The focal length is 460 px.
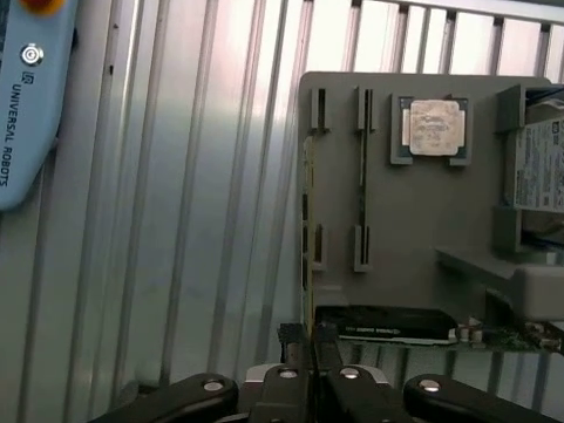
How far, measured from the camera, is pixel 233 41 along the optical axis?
1.248ft

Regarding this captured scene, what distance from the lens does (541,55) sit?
15.08 inches

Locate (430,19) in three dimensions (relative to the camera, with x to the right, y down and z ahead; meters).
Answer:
(0.124, -0.160, 0.379)

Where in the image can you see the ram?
[307, 219]

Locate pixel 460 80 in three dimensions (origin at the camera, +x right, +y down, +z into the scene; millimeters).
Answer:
(146, -108, 376)

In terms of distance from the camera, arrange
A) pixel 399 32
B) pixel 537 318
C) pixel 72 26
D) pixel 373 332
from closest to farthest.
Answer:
pixel 537 318, pixel 373 332, pixel 72 26, pixel 399 32

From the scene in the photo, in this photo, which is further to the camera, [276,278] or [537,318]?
[276,278]

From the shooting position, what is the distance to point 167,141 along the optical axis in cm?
38.4

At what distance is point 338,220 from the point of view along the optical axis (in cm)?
37.9

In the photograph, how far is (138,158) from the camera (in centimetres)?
38.5

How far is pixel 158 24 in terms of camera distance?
0.383m

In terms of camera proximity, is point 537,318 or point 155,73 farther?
point 155,73

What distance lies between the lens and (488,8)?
379 millimetres

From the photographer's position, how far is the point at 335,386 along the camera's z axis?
4.14 inches

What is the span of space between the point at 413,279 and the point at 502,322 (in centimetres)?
7.5

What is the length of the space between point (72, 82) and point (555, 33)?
0.407 meters

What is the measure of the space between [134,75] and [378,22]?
20.9 centimetres

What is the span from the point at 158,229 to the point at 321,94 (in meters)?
0.174
